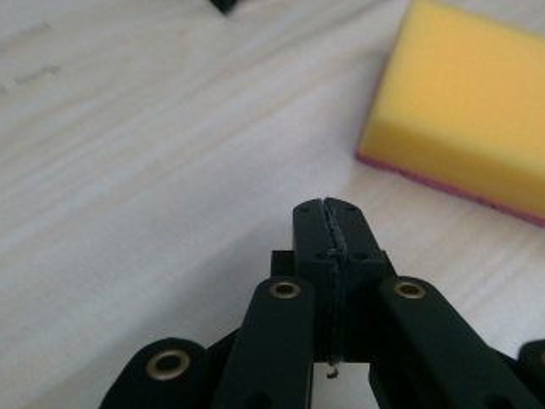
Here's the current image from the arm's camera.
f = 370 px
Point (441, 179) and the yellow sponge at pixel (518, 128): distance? 3.1 cm
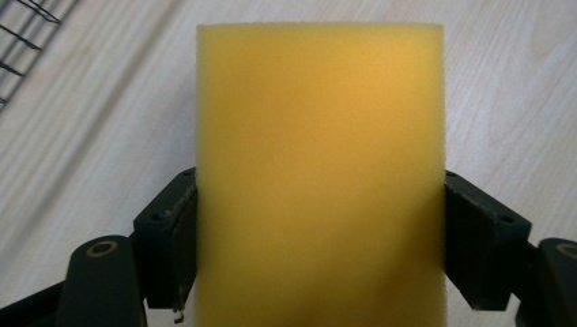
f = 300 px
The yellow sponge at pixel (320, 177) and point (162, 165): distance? 7.8 cm
